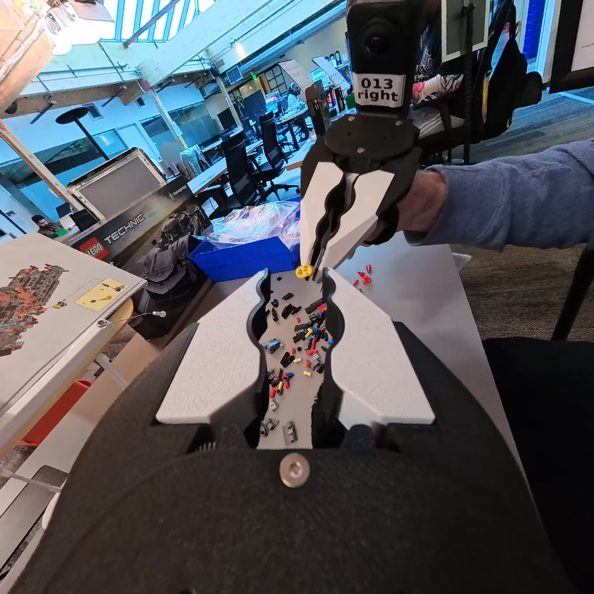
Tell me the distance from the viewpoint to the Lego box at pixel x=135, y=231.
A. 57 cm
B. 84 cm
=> A
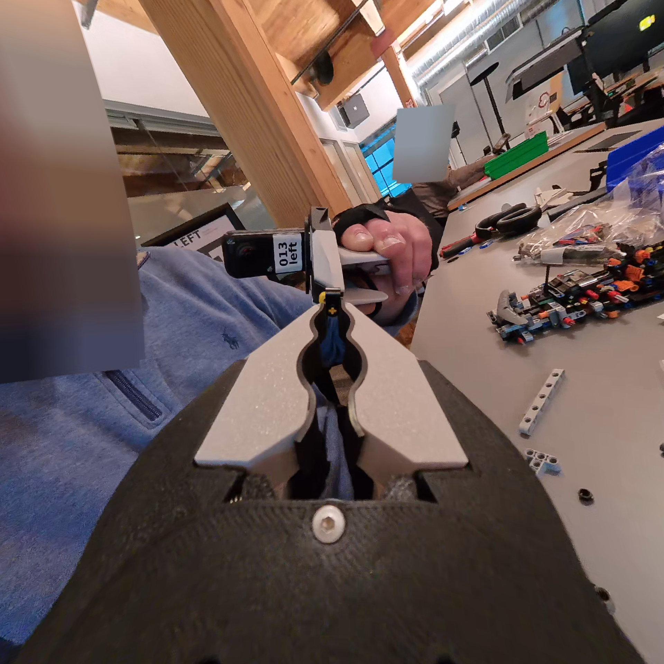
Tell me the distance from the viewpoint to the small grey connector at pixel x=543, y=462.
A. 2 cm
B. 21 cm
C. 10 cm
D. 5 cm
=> B
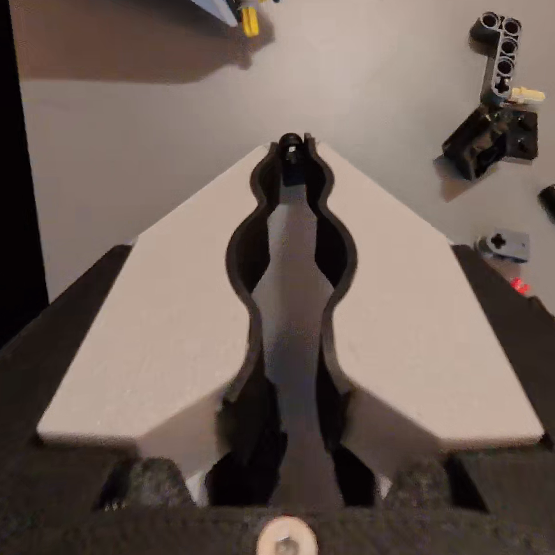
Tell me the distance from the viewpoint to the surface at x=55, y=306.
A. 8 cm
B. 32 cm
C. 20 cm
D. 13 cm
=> A
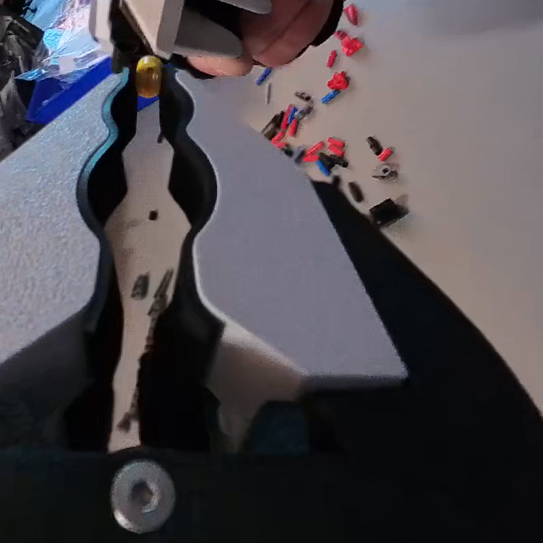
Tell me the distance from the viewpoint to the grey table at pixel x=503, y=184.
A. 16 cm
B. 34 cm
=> B
